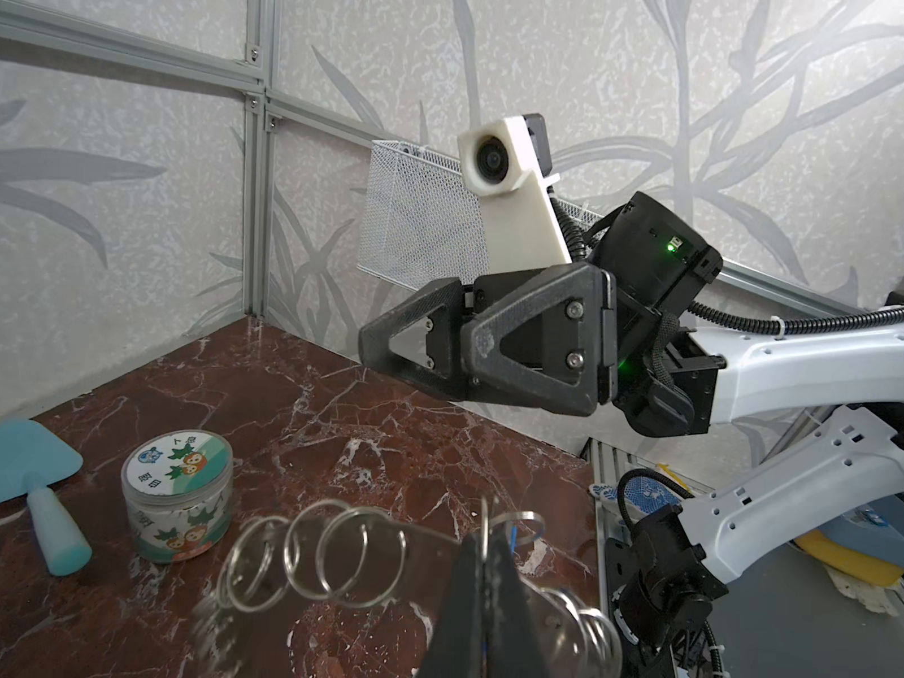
Give the straight-line distance between the jar and the tool tip.
39.4 centimeters.
